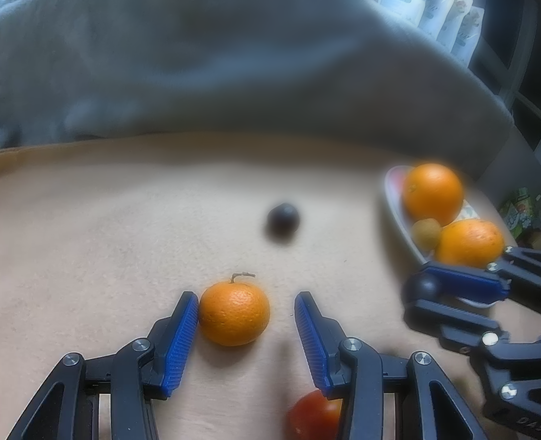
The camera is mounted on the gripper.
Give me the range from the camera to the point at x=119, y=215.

6.0 inches from the camera.

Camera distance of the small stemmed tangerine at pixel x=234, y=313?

4.3 inches, roughly.

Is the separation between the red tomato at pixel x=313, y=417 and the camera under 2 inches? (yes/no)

no

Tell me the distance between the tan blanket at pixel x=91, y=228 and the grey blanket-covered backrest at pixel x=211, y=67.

About 6.0 inches.

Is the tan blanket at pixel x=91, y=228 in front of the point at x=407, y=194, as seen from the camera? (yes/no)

yes

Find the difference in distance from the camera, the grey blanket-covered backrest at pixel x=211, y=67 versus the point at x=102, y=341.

Depth difference is 2.7 inches.

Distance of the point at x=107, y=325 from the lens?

4.2 inches, roughly.

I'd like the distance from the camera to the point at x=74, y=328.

Approximately 3.8 inches.

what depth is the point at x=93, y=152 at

I'd say 7.1 inches.

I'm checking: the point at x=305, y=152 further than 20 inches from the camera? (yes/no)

no

